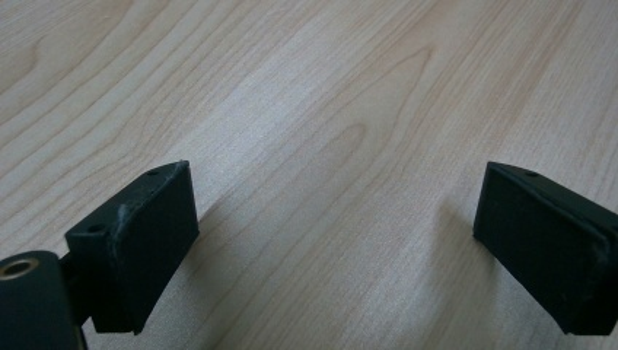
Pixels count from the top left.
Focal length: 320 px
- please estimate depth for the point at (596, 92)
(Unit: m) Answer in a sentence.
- The z-distance from the camera to the point at (596, 92) is 0.120 m.
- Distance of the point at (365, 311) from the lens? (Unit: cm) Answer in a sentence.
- From the lens, the point at (365, 311) is about 8.8 cm away.
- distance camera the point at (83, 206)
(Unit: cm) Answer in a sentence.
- Looking through the camera, the point at (83, 206) is about 10.2 cm away.
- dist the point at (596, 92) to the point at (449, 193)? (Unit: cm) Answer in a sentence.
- The vector from the point at (596, 92) to the point at (449, 193) has a length of 7.6 cm.
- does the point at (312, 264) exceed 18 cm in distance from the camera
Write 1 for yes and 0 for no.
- 0
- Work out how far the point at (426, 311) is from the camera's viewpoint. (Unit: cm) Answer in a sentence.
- Seen from the camera, the point at (426, 311) lies at a depth of 8.8 cm.
